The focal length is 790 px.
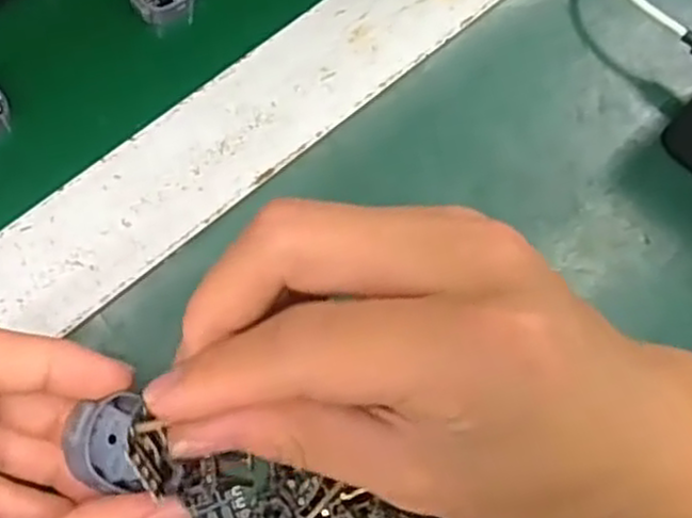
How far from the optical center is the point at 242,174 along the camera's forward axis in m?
0.32

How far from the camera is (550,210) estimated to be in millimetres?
340

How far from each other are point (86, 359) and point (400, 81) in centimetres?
19.3

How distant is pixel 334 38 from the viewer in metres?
0.34

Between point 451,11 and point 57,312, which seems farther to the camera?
point 451,11

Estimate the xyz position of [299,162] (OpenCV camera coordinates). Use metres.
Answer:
(-0.020, -0.040, 0.324)

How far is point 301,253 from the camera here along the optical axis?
0.18 meters

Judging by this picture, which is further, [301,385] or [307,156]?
[307,156]

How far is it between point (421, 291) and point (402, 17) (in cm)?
20.6

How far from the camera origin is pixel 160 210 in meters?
0.31

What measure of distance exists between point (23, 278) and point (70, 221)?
29 mm

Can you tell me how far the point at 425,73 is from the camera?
343 mm

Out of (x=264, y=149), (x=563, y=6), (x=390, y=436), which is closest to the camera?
(x=390, y=436)

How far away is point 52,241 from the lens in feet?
0.98

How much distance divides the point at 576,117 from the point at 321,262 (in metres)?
0.21

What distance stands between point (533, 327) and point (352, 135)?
176 mm

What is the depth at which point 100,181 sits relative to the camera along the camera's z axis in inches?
12.08

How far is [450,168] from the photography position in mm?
336

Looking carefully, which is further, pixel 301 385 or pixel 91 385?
pixel 91 385

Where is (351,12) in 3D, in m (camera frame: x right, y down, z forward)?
(0.002, -0.109, 0.342)

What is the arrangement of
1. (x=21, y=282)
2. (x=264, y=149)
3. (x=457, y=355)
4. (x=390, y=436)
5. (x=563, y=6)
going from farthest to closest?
1. (x=563, y=6)
2. (x=264, y=149)
3. (x=21, y=282)
4. (x=390, y=436)
5. (x=457, y=355)

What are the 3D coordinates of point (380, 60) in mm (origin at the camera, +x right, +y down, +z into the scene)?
(14, -87, 340)
